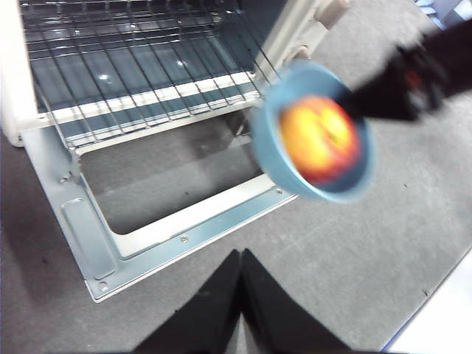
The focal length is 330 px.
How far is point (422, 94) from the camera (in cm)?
27.0
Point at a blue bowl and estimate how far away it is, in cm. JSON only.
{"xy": [305, 77], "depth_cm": 30.1}
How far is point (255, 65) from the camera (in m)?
0.421
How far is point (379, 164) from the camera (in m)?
0.527
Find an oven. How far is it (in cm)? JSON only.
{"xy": [158, 162], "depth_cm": 38.3}
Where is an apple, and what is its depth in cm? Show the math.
Pixel: (318, 133)
Edge pixels: (299, 101), (341, 174)
Span in the image = sqrt((341 - 299)^2 + (174 - 101)^2) = 84 px
Real span ≈ 7.4 cm
Depth = focal length * real span / span in the image = 330 * 7.4 / 84 = 29.1 cm
